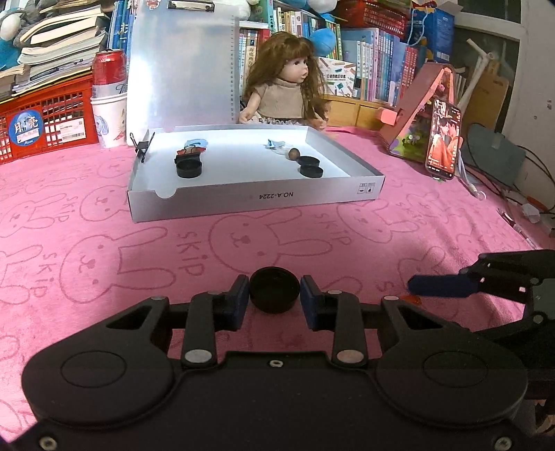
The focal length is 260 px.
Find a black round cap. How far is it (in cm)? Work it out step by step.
Position in the image: (275, 291)
Endpoints: (274, 266), (274, 314)
Size in pixels = 314 - 266 = 48 px
Real size ≈ 3.2 cm
Depth = focal length × real size / size in pixels = 260 × 3.2 / 48 = 17.3 cm
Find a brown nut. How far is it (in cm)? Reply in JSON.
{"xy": [294, 152], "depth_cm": 39.6}
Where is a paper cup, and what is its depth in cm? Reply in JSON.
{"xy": [109, 104], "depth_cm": 35.0}
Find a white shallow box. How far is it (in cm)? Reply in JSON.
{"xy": [256, 201], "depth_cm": 26.2}
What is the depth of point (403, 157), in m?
0.527
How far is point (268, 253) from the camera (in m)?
0.221
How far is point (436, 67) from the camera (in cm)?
41.7
